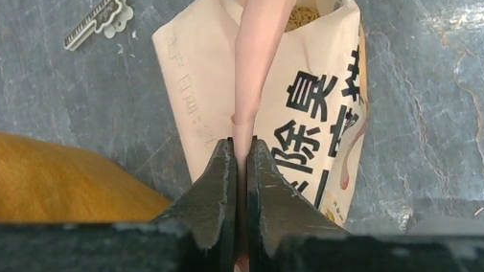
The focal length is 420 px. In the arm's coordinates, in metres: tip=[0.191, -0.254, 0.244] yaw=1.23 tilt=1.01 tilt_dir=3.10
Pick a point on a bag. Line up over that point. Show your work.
Bag: pixel (311, 118)
Spot straight below the gripper: (275, 145)
Gap right in the picture ≈ 0.014 m
Gap up in the picture ≈ 0.012 m
Picture right, in the arm's axes = (cos(yaw), sin(yaw)) = (cos(1.23), sin(1.23)) = (0.334, 0.942)
Picture up, in the arm's axes = (-sin(yaw), cos(yaw)) = (-0.942, 0.334)
Move = gap right * picture right + gap up * picture up = 0.014 * (0.334, 0.942) + 0.012 * (-0.942, 0.334) = (-0.007, 0.017) m
New position = tip + move = (0.191, -0.254) + (-0.007, 0.017) = (0.184, -0.237) m
Distance to move = sqrt((-0.007)^2 + 0.017^2) = 0.018 m
Already lined up (within 0.02 m)? 0.018 < 0.02, so yes
